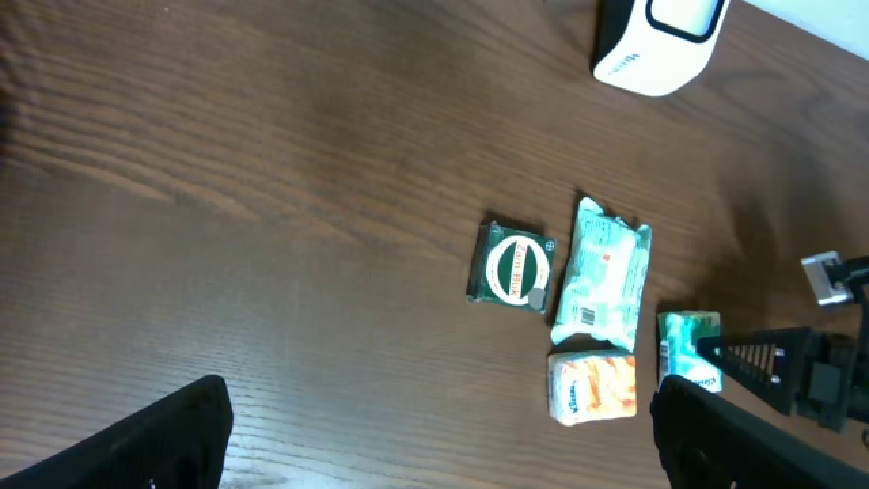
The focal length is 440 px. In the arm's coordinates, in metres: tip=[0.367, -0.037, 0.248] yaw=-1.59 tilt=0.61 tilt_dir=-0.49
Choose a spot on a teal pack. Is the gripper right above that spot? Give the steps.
Teal pack: pixel (689, 325)
Spot straight below the gripper: (332, 314)
Gap right in the image: about 0.317 m
Gap up in the image: about -0.010 m
Image right, in the arm's axes = (cos(yaw), sin(yaw)) = (cos(-1.59), sin(-1.59)) = (-0.019, -1.000)
Image up, in the arm's axes = (-sin(yaw), cos(yaw)) = (1.000, -0.019)
Move = gap right * image right + gap up * image up = 0.317 * (-0.019, -1.000) + (-0.010) * (1.000, -0.019) = (-0.016, -0.317) m
Goal = tip + move = (0.367, -0.037) + (-0.016, -0.317) = (0.351, -0.354) m
Distance to move = sqrt((-0.016)^2 + (-0.317)^2) = 0.317 m
Lined up (within 0.02 m)? 0.317 >= 0.02, so no
